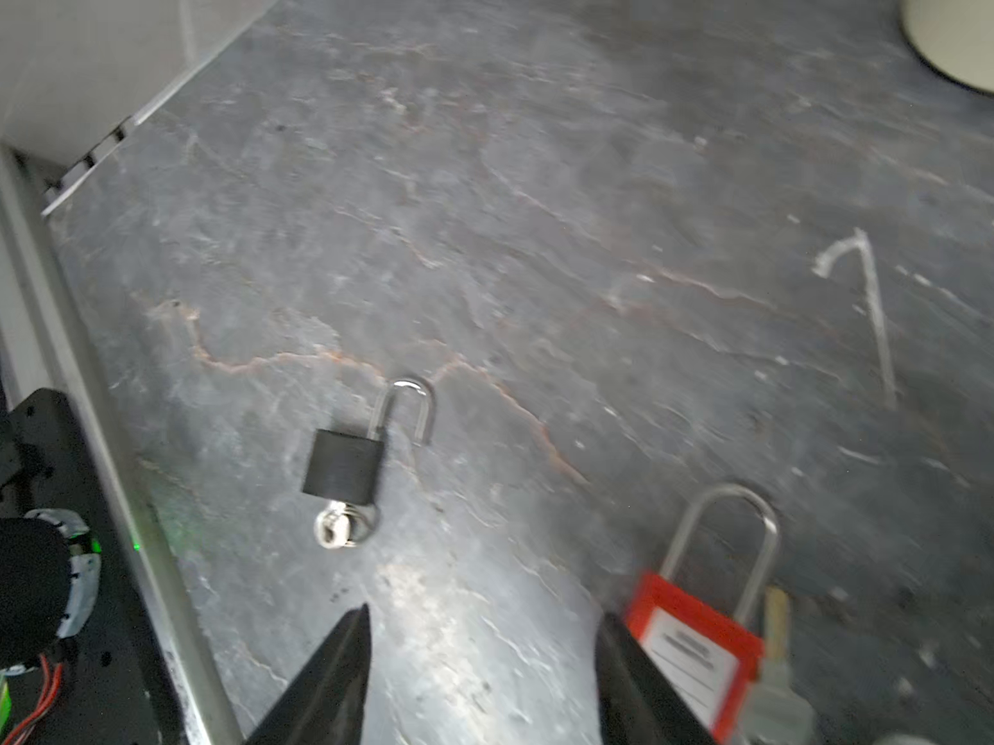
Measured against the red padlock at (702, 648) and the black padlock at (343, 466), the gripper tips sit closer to the red padlock.
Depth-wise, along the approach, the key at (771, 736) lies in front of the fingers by 0.020 m.
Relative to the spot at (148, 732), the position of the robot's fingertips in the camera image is higher.
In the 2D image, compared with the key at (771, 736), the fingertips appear higher.
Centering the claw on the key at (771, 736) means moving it 0.103 m to the right and 0.082 m down.
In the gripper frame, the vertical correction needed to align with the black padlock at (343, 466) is 0.032 m down.
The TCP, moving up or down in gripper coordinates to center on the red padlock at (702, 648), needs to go 0.051 m down.
